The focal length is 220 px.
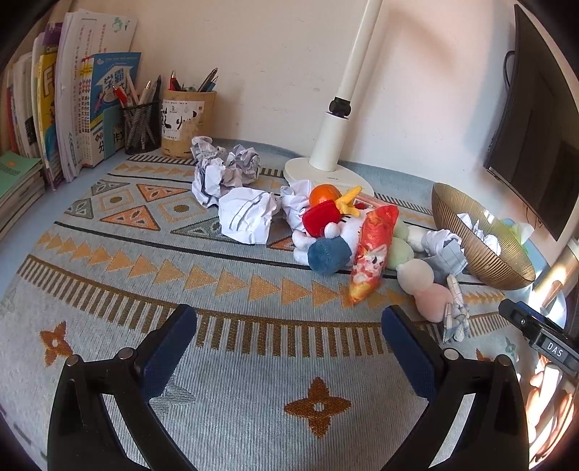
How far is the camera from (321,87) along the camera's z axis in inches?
13.25

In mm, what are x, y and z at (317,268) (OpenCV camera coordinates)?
(26, 23, 190)

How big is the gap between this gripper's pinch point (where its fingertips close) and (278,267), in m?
0.070

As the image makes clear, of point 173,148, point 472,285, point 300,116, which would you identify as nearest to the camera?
point 472,285

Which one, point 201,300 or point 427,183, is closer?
point 201,300

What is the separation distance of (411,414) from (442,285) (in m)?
0.154

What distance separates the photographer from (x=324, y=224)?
0.183 metres

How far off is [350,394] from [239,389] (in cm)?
7.4

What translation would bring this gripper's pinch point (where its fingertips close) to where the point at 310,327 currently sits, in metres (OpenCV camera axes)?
(0.018, 0.030, 0.029)

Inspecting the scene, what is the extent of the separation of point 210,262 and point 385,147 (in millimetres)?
418

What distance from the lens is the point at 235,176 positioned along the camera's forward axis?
24.9cm

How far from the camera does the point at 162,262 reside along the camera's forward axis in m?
0.172

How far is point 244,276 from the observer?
0.183m

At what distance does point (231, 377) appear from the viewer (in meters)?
0.118

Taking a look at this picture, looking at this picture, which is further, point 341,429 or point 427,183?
point 427,183

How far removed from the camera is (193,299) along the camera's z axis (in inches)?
6.05

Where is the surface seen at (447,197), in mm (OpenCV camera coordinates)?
(329, -91, 365)

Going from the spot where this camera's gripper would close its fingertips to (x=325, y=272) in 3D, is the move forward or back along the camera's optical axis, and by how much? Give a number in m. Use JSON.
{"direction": "forward", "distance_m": 0.058}

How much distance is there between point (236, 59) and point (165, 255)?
14.30 inches

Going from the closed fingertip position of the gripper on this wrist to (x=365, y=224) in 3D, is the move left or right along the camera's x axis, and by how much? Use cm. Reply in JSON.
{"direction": "right", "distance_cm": 5.9}

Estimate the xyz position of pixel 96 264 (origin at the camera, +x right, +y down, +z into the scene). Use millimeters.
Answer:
(-173, 20, 146)

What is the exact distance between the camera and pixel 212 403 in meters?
0.102

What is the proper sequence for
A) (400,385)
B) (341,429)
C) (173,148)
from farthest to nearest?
(173,148), (400,385), (341,429)

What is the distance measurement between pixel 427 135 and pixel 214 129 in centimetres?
45.8

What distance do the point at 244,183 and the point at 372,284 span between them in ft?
0.678

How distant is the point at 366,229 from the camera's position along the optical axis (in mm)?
159

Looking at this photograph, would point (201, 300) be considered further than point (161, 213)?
No
